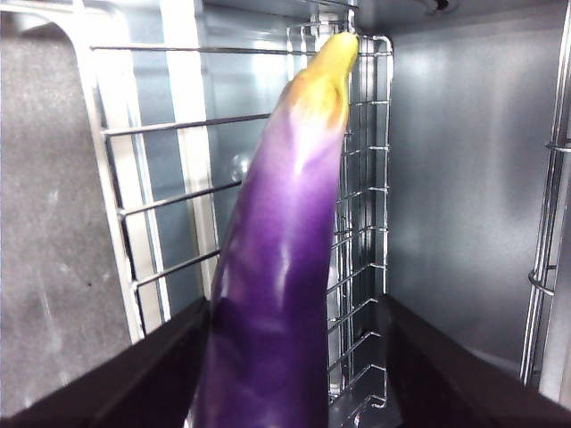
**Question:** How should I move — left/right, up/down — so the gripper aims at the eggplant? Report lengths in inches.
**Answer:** 0.3 in left; 0.3 in down

